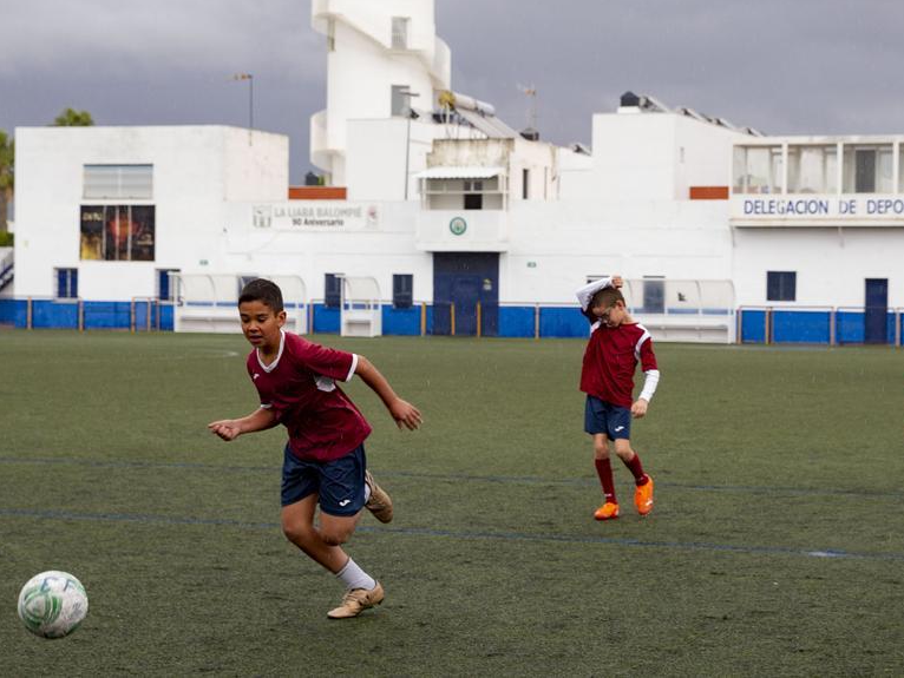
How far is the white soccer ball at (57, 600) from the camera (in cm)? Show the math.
Edges: (16, 604), (88, 604)
Actual size ≈ 30.7 cm
Size in the image = 88 - 16 = 72 px
Focal length ≈ 1500 px
Depth = focal length · actual size / size in the image = 1500 · 30.7 / 72 = 639.6 cm
